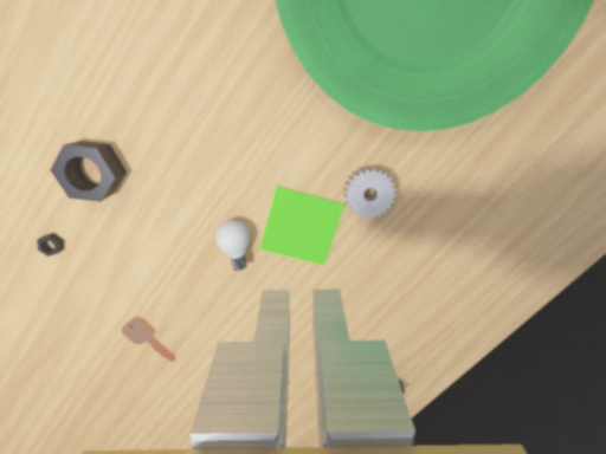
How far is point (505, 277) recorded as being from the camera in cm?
31.5

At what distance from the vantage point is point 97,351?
33.7 cm

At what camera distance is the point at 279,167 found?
27.8 centimetres

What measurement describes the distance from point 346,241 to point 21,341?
0.999 feet

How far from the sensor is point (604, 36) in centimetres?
24.9

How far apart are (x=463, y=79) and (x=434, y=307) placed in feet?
0.62

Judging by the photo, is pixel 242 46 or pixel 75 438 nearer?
pixel 242 46

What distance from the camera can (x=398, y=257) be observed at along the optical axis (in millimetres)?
307

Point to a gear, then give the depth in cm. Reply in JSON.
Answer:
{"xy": [375, 198], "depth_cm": 27.4}

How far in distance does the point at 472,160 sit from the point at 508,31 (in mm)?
86

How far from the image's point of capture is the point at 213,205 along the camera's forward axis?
288mm

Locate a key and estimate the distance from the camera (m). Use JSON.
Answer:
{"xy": [143, 335], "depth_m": 0.327}

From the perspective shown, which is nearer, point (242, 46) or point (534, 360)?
point (242, 46)

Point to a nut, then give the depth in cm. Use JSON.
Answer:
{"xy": [75, 175], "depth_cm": 26.8}

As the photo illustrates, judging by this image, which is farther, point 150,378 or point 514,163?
point 150,378

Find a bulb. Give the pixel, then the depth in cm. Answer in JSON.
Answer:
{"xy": [233, 242], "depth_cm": 27.3}

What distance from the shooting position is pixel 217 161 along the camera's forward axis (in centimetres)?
27.6

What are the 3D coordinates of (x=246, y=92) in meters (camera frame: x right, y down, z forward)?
(-0.040, -0.095, 0.259)

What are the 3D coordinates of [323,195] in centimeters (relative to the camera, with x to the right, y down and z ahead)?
(1.6, -2.4, 28.7)

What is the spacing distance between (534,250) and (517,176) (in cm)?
6.8

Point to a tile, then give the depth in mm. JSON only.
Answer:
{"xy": [301, 226], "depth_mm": 293}

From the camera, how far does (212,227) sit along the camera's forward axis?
0.29 metres
